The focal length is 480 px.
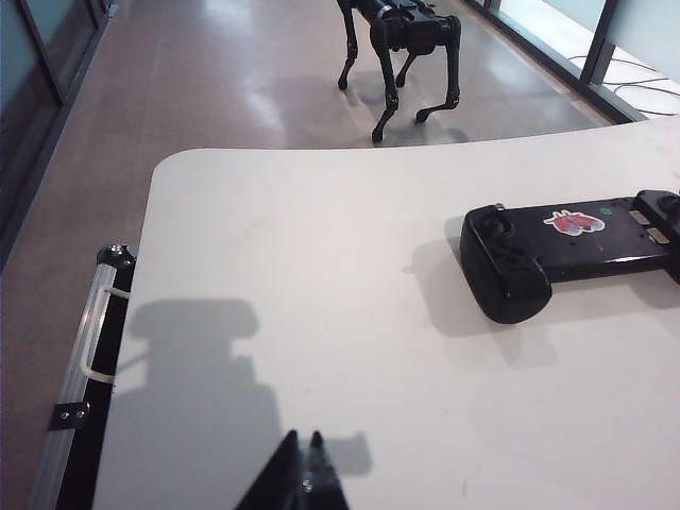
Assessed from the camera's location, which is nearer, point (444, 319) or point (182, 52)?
point (444, 319)

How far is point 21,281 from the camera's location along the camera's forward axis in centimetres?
134.5

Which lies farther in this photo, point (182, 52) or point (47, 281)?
point (182, 52)

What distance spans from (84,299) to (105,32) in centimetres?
209.1

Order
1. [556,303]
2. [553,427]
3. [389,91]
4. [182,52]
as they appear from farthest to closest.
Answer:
1. [182,52]
2. [389,91]
3. [556,303]
4. [553,427]

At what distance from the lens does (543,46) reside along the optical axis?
8.333 feet

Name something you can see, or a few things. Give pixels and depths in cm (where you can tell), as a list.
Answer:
- metal rail (92, 320)
- remote control (553, 250): 39.4 cm

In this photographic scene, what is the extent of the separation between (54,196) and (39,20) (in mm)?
843

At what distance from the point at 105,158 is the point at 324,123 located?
85.2cm

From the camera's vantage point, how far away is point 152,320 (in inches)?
14.41

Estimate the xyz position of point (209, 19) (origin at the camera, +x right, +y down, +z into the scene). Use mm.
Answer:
(-835, -1418, 2905)

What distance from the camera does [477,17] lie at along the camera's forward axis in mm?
3041

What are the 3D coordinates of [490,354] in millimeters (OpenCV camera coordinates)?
(103, 72, 353)

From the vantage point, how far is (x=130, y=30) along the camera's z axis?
2.761 metres

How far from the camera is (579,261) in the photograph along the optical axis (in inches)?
15.20

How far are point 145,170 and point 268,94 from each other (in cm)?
73.8

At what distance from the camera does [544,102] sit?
2.196 m

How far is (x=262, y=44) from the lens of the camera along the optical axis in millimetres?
2656
